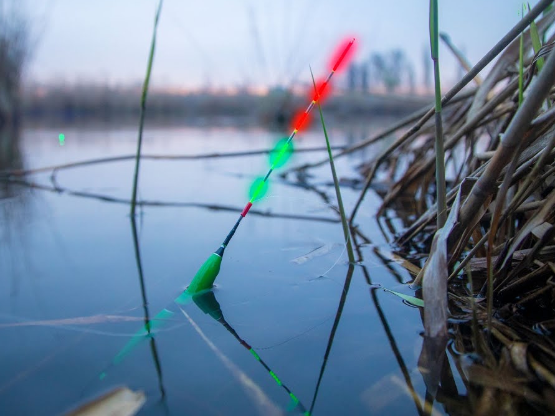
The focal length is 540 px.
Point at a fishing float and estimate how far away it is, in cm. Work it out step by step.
Pixel: (213, 261)
Endpoints: (102, 379), (347, 41)
Span in the image = √((347 − 102)² + (379 − 41)²) = 417 px
Real span ≈ 27.6 cm
Depth = focal length × real span / span in the image = 540 × 27.6 / 417 = 35.7 cm
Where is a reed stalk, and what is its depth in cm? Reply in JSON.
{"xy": [144, 106], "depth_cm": 49.8}
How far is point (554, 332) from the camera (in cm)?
29.4
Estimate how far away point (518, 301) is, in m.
0.32
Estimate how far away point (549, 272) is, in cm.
31.0
